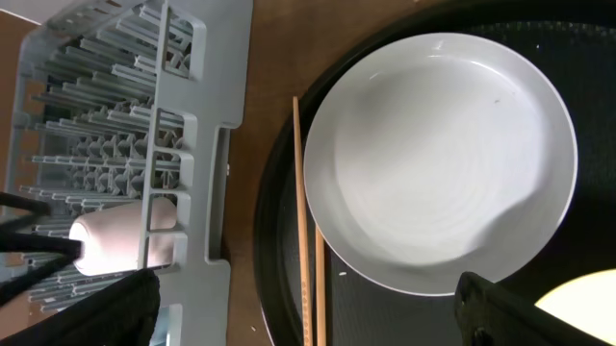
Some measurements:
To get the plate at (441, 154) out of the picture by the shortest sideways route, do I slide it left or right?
right
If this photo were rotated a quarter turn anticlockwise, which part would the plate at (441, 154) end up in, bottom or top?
top
